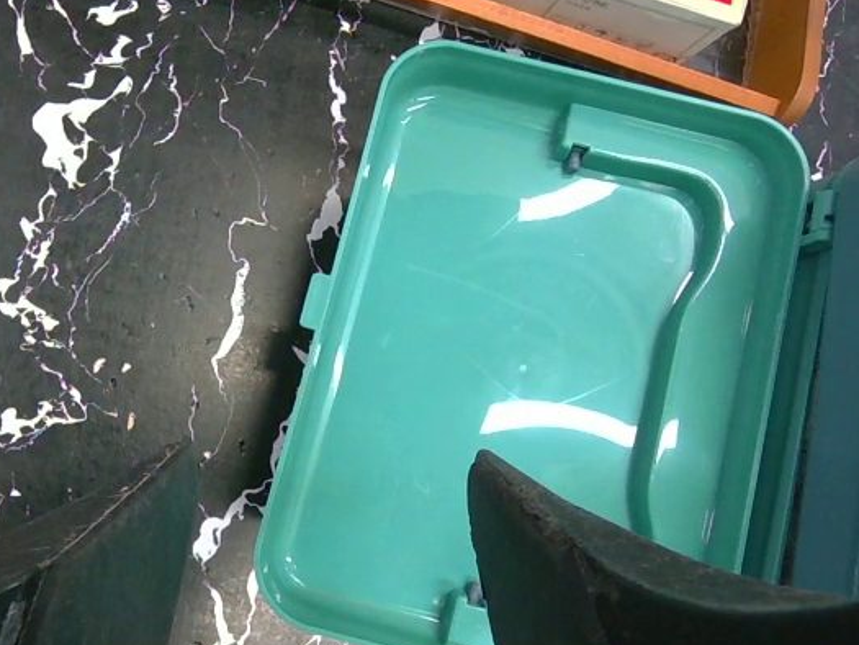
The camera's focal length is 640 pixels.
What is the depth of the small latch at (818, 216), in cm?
22.3
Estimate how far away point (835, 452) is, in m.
0.19
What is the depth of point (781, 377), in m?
0.22
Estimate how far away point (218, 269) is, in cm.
29.7
